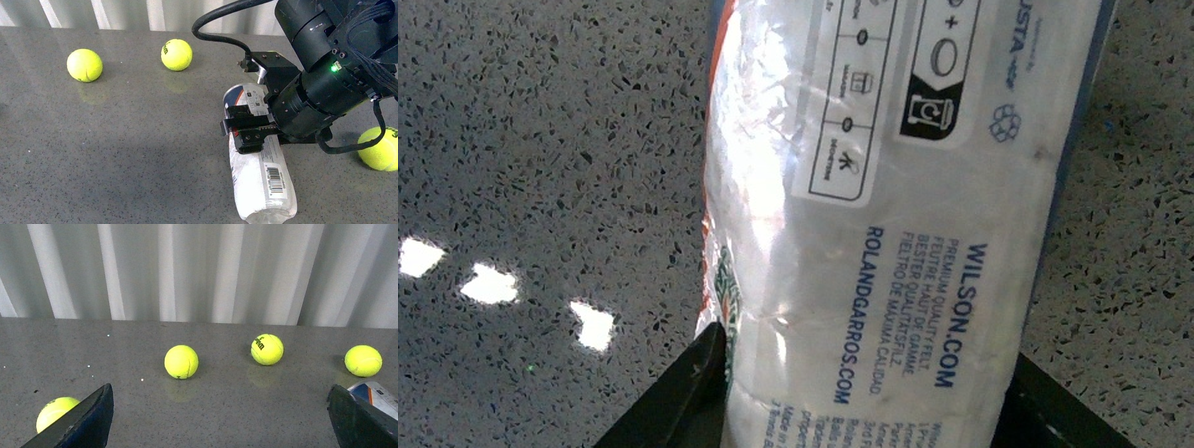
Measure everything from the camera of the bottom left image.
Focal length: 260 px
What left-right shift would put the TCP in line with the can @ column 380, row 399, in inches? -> 11.0 in to the right.
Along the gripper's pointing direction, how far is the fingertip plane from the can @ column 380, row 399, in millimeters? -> 228 mm.
